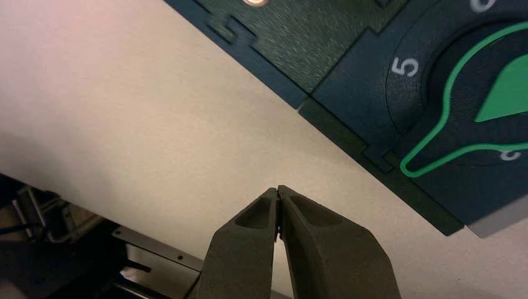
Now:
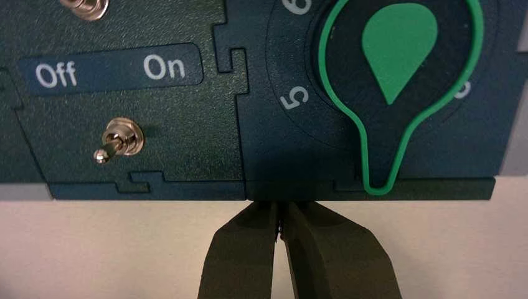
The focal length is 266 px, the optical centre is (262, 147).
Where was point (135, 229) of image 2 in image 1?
[250, 153]
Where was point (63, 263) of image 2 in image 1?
[167, 171]
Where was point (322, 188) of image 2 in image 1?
moved
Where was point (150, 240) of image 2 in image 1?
[261, 167]
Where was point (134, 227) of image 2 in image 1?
[250, 150]
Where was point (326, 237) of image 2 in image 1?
on the gripper
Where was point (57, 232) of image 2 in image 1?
[172, 139]
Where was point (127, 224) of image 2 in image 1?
[243, 146]
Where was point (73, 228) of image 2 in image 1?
[188, 139]
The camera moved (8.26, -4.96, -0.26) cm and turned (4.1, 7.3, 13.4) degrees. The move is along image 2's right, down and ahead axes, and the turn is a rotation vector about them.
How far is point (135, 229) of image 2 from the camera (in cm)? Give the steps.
Same point in image 1: (250, 153)
Lens distortion: small
With the camera's turn undone = (250, 153) rotated by (-4.1, -7.3, -13.4) degrees = (220, 179)
Disparity in x = 220 - 135 = 85 px
Pixels from centre = 220 - 262 = -42 px
Depth = (focal length * move right - pixels from centre * move ahead) / disparity = (266 * 8.26 - (-42) * (-0.26)) / 85 = (2197.16 - 10.92) / 85 = 2186.24 / 85 = 25.7 cm
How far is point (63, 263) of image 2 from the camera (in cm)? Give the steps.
Same point in image 1: (167, 171)
Lens distortion: small
With the camera's turn undone = (167, 171) rotated by (-4.1, -7.3, -13.4) degrees = (137, 219)
Disparity in x = 137 - 63 = 74 px
Pixels from centre = 137 - 262 = -125 px
Depth = (focal length * move right - pixels from centre * move ahead) / disparity = (266 * 8.26 - (-125) * (-0.26)) / 74 = (2197.16 - 32.5) / 74 = 2164.66 / 74 = 29.3 cm
